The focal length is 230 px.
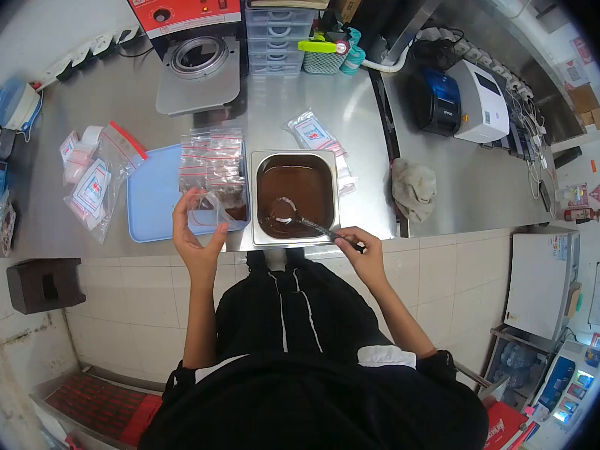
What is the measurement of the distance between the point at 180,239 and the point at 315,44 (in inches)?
18.02

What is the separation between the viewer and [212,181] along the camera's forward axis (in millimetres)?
449

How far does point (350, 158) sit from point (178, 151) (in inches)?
30.23

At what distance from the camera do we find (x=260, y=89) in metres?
0.609

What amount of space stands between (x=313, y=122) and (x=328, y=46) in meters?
0.190

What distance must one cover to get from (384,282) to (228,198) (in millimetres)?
344

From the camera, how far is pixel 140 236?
0.445 metres

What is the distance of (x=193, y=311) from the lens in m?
0.304

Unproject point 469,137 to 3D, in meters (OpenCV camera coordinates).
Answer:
(0.504, -0.258, 0.506)

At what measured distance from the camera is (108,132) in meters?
0.417

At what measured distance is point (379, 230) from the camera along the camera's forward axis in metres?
1.134

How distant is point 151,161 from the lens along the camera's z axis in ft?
1.456

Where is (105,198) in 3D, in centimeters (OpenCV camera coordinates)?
(-47.6, -6.9, 41.6)

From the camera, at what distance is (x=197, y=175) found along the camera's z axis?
1.467 feet

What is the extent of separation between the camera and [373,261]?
36.4 cm

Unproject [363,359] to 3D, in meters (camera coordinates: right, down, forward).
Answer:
(0.063, 0.126, 0.187)

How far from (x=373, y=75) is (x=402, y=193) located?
366 mm
